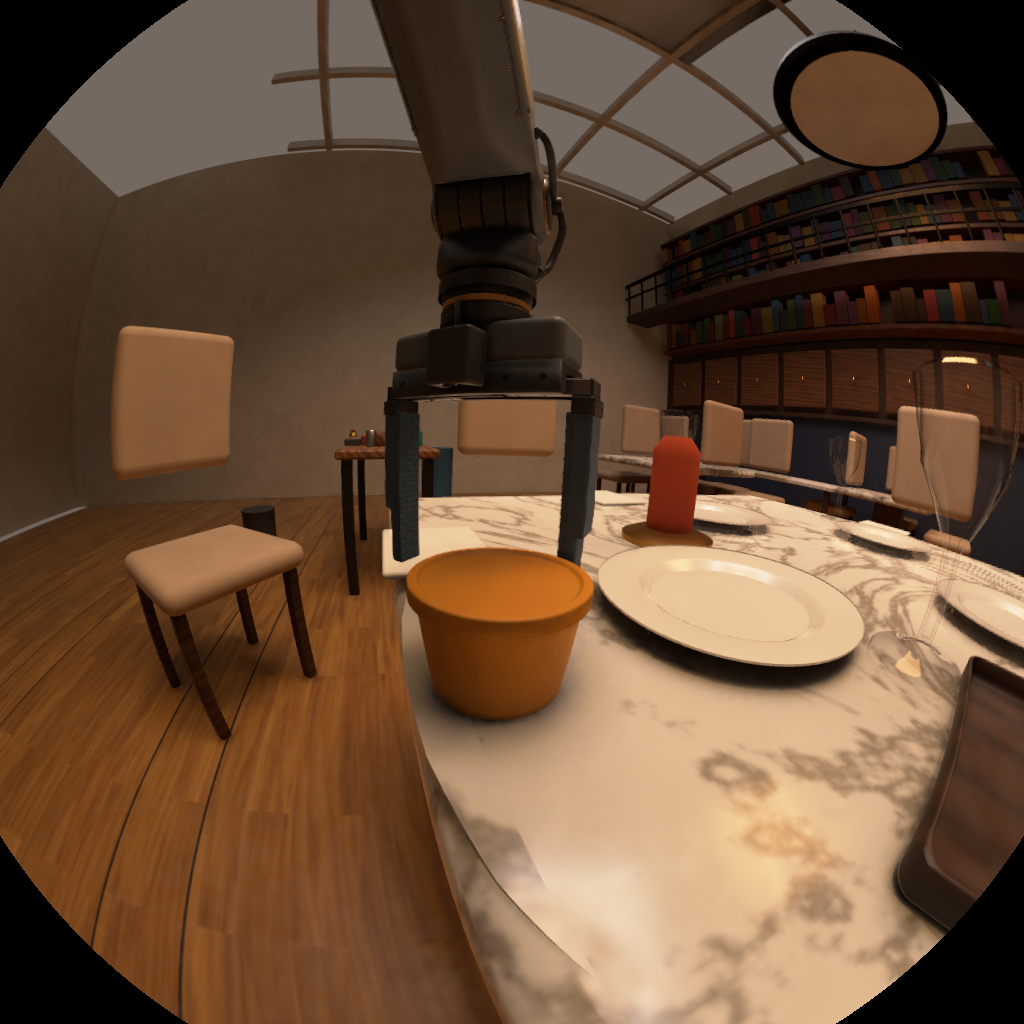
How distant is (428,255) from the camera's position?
4.374 meters

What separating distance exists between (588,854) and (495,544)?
0.377 metres

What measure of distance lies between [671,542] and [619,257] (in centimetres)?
698.5

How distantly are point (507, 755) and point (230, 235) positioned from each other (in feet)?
22.218

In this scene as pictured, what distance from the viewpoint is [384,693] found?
1131 mm

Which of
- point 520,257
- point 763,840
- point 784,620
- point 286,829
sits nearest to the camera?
point 763,840

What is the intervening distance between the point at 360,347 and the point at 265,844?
5.223 metres

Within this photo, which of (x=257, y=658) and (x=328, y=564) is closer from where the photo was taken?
(x=257, y=658)

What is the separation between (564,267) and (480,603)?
6458mm

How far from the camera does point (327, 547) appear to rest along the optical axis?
8.601ft

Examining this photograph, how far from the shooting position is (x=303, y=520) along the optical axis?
3.368 metres

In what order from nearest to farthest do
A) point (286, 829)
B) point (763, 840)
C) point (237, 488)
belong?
1. point (763, 840)
2. point (286, 829)
3. point (237, 488)

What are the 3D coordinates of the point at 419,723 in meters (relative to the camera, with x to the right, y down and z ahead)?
(-0.045, 0.103, 0.153)

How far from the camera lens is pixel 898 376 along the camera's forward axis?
2.178 metres

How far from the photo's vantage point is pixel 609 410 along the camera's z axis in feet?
19.327

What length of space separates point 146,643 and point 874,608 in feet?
7.486

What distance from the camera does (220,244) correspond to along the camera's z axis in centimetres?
317.0

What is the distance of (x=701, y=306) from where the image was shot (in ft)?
13.941

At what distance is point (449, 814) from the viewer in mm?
112

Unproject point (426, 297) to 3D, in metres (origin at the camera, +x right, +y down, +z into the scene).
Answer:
(-1.230, -3.086, 4.536)

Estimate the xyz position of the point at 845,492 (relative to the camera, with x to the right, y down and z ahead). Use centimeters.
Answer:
(300.0, -17.5, 231.4)

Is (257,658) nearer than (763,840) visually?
No

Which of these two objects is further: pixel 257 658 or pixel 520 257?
pixel 257 658
